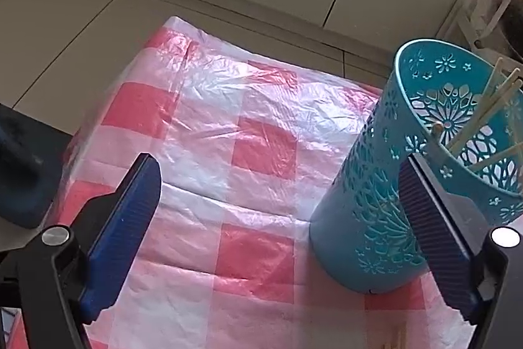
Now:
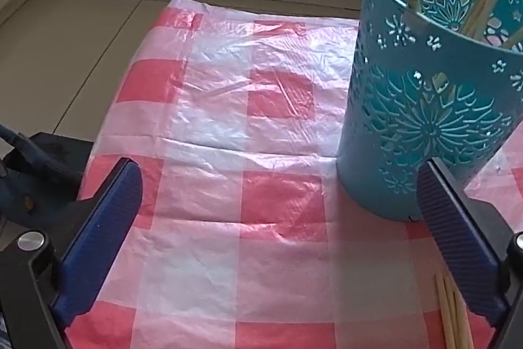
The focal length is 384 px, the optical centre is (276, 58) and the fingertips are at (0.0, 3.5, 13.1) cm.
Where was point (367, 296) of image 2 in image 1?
out of view
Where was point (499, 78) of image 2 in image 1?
[492, 208]
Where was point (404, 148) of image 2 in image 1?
[386, 241]
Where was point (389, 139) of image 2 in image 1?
[375, 231]
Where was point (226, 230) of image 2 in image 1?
[200, 280]
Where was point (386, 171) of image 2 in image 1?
[362, 253]
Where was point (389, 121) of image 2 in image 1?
[379, 217]
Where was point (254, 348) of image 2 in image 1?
out of view
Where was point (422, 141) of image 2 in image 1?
[404, 240]
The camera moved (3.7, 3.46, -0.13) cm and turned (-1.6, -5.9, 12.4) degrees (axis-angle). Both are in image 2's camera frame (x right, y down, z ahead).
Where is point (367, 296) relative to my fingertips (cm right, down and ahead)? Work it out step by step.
Same point in image 1: out of view, so can't triangulate
Estimated depth ≈ 19.6 cm
Right of the camera ≈ 5.5 cm
Down from the camera ≈ 14.4 cm
Offset = (right, down, depth) - fingertips = (5.5, 14.4, 19.6) - (0.0, 3.5, 13.1) = (5.5, 10.9, 6.5) cm
Between the fingers? no
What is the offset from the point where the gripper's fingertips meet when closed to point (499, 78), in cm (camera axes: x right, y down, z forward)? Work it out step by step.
Same point in image 1: (492, 208)
Lens distortion: too large to triangulate
Estimated depth ≈ 14.6 cm
Right of the camera ≈ 9.7 cm
Down from the camera ≈ 0.9 cm
Offset = (right, down, depth) - fingertips = (9.7, 0.9, 14.6) - (0.0, 3.5, 13.1) = (9.7, -2.6, 1.5) cm
Between the fingers? no
